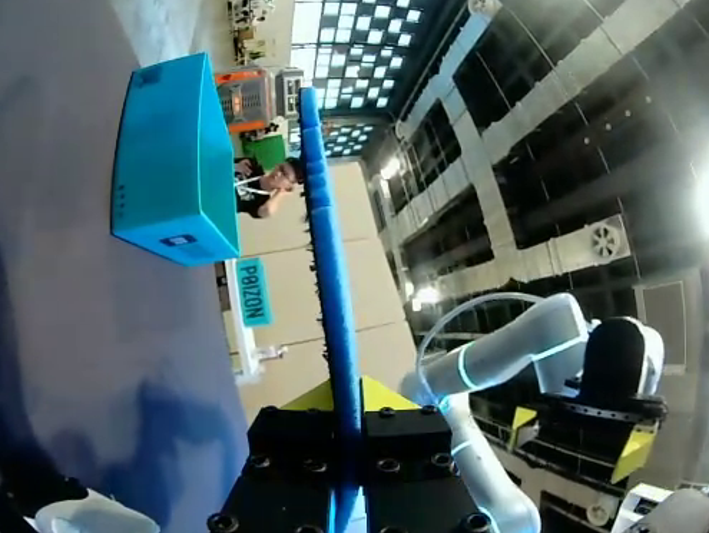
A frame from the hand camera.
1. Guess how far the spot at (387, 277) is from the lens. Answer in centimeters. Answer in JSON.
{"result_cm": 254}
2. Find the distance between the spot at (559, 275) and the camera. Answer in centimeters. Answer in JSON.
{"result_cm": 456}
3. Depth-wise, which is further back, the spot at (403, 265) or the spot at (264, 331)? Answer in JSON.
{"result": "spot at (403, 265)"}
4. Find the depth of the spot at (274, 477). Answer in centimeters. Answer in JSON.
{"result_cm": 6}
